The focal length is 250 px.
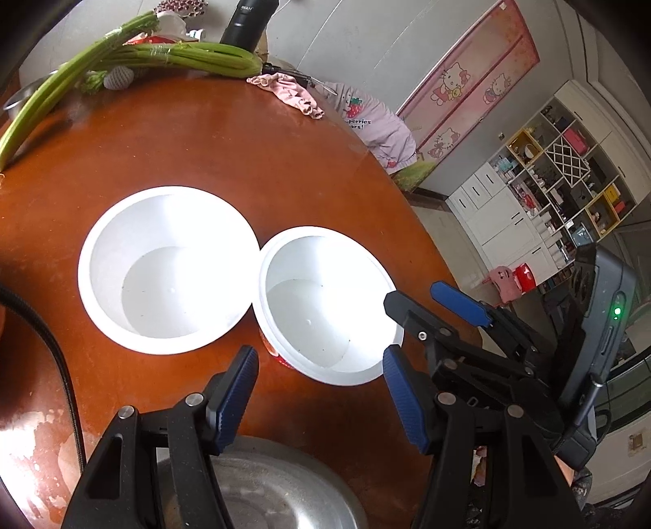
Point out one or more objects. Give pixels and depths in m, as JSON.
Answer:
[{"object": "metal dish", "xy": [264, 488], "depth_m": 0.116}, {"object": "larger-looking bowl", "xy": [169, 268], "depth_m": 0.157}, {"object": "brown table", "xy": [203, 142], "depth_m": 0.248}]

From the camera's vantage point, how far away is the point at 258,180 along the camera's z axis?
0.840 ft

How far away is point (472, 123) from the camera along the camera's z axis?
5.034 feet

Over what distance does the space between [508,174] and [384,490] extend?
329.1cm

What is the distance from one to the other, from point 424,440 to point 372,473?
139 mm

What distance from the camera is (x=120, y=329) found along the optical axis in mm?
86

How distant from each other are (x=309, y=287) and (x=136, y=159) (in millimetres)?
237

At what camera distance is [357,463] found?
0.155 metres

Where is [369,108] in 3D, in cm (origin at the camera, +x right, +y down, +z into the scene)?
(22.8, -86.3, 98.8)

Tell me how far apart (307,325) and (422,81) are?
1.683 m

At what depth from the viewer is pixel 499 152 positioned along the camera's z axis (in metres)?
2.063

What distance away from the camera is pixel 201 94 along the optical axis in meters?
0.307

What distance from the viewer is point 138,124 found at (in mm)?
212

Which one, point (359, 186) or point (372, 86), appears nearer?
point (359, 186)

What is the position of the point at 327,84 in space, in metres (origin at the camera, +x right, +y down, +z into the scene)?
(0.019, -0.884, 0.846)

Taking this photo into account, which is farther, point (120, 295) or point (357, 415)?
point (357, 415)

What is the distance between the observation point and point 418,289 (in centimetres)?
29.4

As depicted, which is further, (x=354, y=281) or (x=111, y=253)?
(x=354, y=281)
